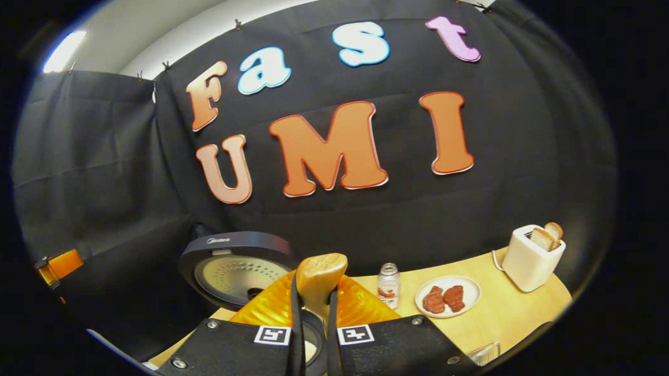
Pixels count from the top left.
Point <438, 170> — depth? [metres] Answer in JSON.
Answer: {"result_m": 0.620}
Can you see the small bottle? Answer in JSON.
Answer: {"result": true}
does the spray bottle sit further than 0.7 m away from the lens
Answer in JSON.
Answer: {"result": null}
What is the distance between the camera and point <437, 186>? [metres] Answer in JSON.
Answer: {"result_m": 0.631}
